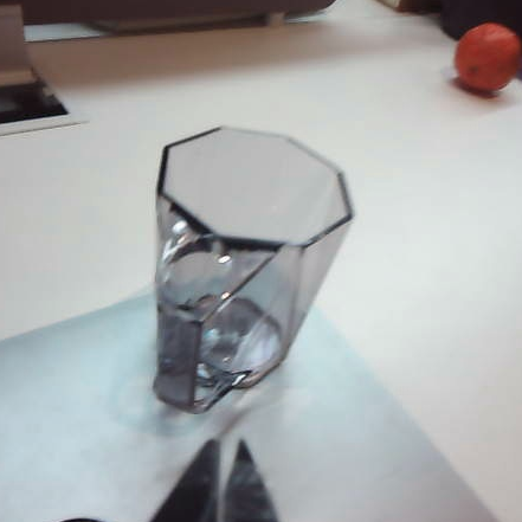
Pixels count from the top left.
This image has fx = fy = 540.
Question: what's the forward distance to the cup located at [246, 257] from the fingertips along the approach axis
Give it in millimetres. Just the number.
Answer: 100

